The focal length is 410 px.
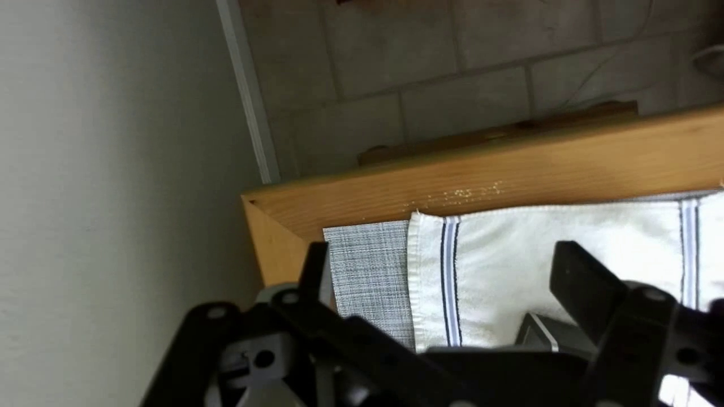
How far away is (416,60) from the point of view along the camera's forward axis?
1005mm

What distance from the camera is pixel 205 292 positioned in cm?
74.6

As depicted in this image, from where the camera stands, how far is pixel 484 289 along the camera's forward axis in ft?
1.442

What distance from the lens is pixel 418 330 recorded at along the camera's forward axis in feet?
1.530

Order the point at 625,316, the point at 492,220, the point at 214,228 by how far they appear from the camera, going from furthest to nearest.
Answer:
the point at 214,228, the point at 492,220, the point at 625,316

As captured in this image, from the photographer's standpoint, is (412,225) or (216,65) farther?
(216,65)

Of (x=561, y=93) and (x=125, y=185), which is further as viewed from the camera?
(x=561, y=93)

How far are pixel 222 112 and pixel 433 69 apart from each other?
0.502 metres

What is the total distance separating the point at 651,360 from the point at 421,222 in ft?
1.148

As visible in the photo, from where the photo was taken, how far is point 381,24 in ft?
3.273

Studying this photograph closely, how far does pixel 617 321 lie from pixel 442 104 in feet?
3.182

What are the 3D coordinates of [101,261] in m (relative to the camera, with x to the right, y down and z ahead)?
(-0.347, 0.073, 0.547)

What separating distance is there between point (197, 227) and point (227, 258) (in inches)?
4.24

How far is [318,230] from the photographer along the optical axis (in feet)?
1.521

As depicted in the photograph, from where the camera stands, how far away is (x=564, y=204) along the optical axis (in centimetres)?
40.7

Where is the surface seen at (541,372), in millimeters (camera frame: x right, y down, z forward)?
(38, 36, 90)

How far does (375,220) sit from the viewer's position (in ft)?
1.473

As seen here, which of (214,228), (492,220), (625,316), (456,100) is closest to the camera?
(625,316)

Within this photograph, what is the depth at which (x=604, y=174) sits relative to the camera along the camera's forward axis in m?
0.398

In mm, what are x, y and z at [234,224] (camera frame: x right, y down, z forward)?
(-279, 38, 884)

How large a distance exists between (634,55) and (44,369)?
1.179 metres

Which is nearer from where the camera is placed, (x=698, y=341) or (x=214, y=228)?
(x=698, y=341)

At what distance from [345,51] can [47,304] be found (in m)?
0.808
